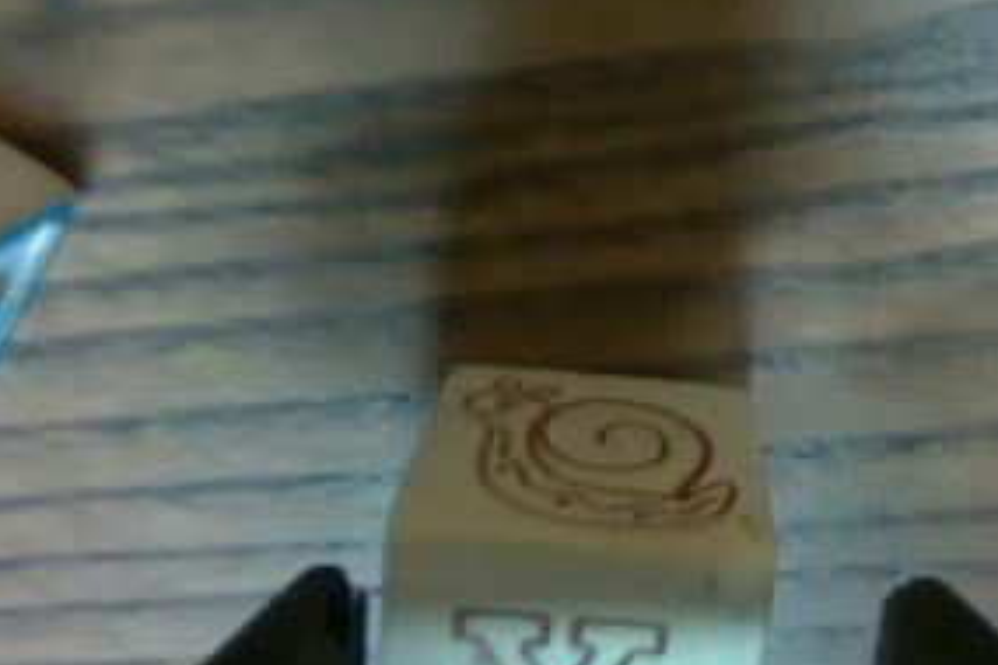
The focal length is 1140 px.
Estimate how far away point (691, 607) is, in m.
0.085
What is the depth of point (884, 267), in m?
0.112
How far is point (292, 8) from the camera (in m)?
0.105
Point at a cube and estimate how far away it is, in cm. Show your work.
Position in the image: (579, 519)
Endpoints: (388, 588), (768, 621)
Span in the image = √((768 - 388)² + (621 - 588)²) = 381 px
Physical span ≈ 2.9 cm
Distance from the camera = focal length × physical span / span in the image = 1140 × 2.9 / 381 = 8.7 cm
